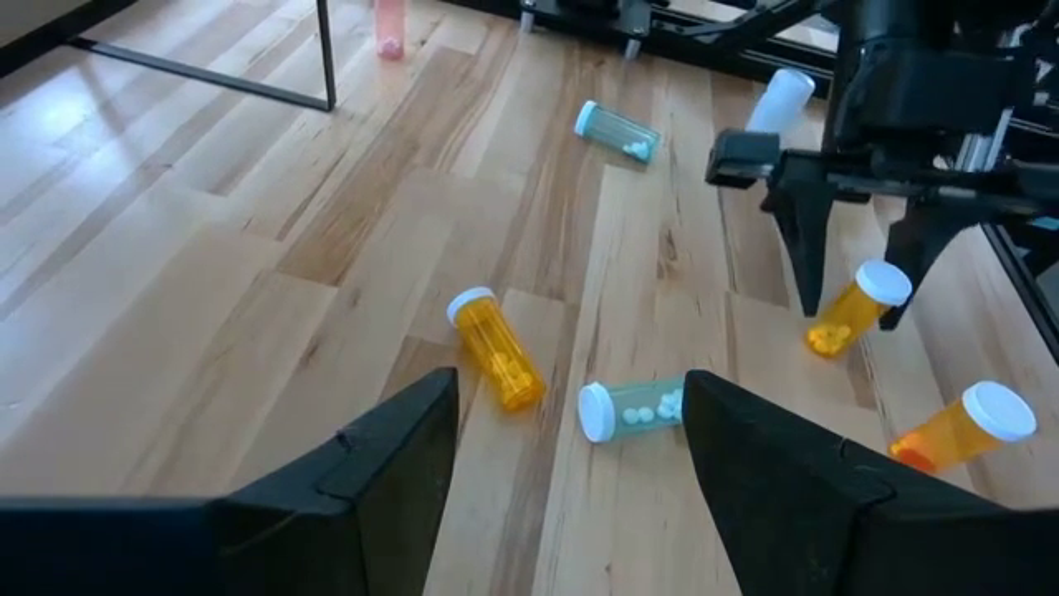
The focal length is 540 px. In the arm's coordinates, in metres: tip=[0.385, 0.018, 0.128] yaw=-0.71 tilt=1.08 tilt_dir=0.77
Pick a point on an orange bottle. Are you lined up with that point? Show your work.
Orange bottle: at (475, 317)
Where the gripper would land if it went straight down: (502, 584)
Offset right in the picture: about -0.021 m
Offset up in the picture: about 0.118 m
Picture right, in the arm's axes = (cos(yaw), sin(yaw)) = (cos(-0.71), sin(-0.71)) = (0.758, -0.652)
Picture up, in the arm's axes = (-sin(yaw), cos(yaw)) = (0.652, 0.758)
Move = offset right * picture right + offset up * picture up = -0.021 * (0.758, -0.652) + 0.118 * (0.652, 0.758) = (0.061, 0.103) m
Target = tip + move = (0.385, 0.018) + (0.061, 0.103) = (0.446, 0.121) m
Distance to move = sqrt(0.061^2 + 0.103^2) = 0.120 m
Lined up (within 0.02 m)? 0.120 >= 0.02, so no
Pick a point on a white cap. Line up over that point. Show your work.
White cap: at (998, 411)
Where the gripper would land if it went straight down: (502, 584)
Offset right in the picture: about 0.212 m
Offset up in the picture: about 0.061 m
Picture right, in the arm's axes = (cos(yaw), sin(yaw)) = (cos(-0.71), sin(-0.71)) = (0.758, -0.652)
Picture up, in the arm's axes = (-sin(yaw), cos(yaw)) = (0.652, 0.758)
Move = offset right * picture right + offset up * picture up = 0.212 * (0.758, -0.652) + 0.061 * (0.652, 0.758) = (0.200, -0.092) m
Target = tip + move = (0.385, 0.018) + (0.200, -0.092) = (0.585, -0.074) m
Distance to move = sqrt(0.200^2 + (-0.092)^2) = 0.220 m
Lined up already (within 0.02 m)? 0.220 >= 0.02, so no
